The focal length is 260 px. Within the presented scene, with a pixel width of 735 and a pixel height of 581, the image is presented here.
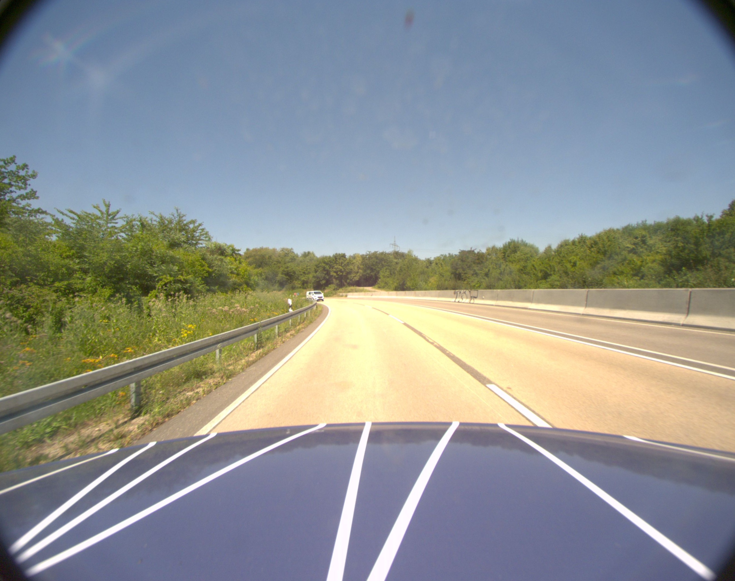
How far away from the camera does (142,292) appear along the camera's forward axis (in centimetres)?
1386

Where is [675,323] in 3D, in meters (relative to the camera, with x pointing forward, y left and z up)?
(8.22, -9.75, -0.97)

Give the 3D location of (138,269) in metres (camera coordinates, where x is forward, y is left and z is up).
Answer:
(13.28, 11.87, 1.22)

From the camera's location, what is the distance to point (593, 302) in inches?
442

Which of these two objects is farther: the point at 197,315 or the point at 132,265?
the point at 132,265

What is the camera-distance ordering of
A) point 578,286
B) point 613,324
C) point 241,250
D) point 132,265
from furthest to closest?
point 241,250, point 578,286, point 132,265, point 613,324

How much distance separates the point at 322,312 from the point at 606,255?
3602 cm

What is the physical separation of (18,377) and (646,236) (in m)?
54.0

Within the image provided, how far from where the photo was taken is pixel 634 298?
9.54 m

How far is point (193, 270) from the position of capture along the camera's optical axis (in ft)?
60.0

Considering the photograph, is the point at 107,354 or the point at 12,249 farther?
the point at 12,249

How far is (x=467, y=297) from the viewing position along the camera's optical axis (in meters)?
22.9

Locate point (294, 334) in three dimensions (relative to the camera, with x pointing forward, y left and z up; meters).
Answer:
(10.25, 2.95, -1.62)

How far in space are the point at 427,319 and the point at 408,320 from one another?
0.97 metres

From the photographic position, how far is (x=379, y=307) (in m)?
23.4

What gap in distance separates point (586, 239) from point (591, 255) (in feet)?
54.6

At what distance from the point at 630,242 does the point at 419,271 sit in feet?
143

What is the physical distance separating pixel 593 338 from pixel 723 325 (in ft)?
11.4

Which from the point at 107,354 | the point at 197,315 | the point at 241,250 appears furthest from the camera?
the point at 241,250

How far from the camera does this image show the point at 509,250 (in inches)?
2224

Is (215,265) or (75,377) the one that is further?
(215,265)

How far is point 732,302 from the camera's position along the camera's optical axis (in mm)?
7048

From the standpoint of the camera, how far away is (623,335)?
294 inches
